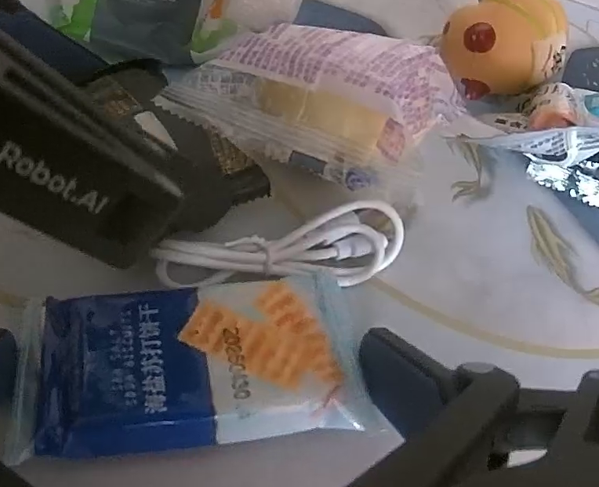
Operator: At what distance from the camera does the spot at pixel x=364, y=270 appear? Reply in plain English.
Robot: The spot at pixel x=364, y=270 sits 0.177 metres from the camera.
Operator: Depth-wise, which is further back, the spot at pixel x=423, y=387 or the spot at pixel x=285, y=310? Reply in plain English.
Robot: Depth comparison of the spot at pixel x=423, y=387 and the spot at pixel x=285, y=310: the farther is the spot at pixel x=285, y=310.
Operator: How far away does the spot at pixel x=325, y=200 sit from the point where this was shot? Reply in plain English.
Robot: The distance from the camera to the spot at pixel x=325, y=200 is 0.189 metres.
Operator: From the camera, how far is the spot at pixel x=125, y=354? Reply in plain English.
Robot: From the viewpoint of this photo, the spot at pixel x=125, y=354 is 0.124 metres away.
Operator: At what distance from the camera does the spot at pixel x=148, y=478 appear? Reply in plain English.
Robot: The spot at pixel x=148, y=478 sits 0.133 metres from the camera.
Operator: how far away is the spot at pixel x=319, y=75 from the camera in this shot
Reply in plain English.
Robot: The spot at pixel x=319, y=75 is at a depth of 0.159 metres.
